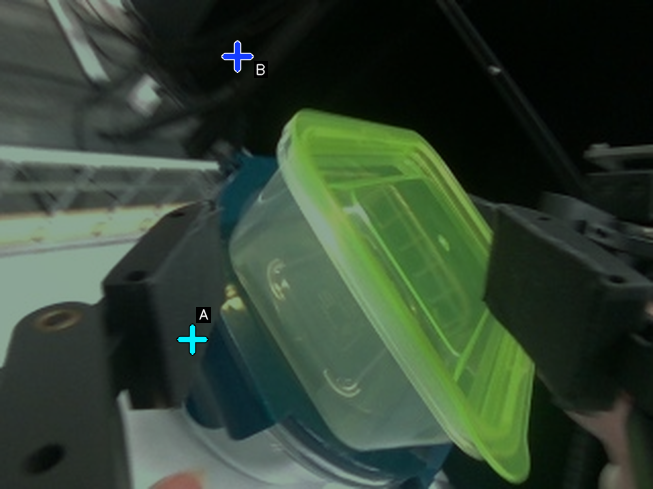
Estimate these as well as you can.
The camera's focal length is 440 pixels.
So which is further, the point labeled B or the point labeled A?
The point labeled B

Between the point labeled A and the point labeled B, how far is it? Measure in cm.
139.3 cm

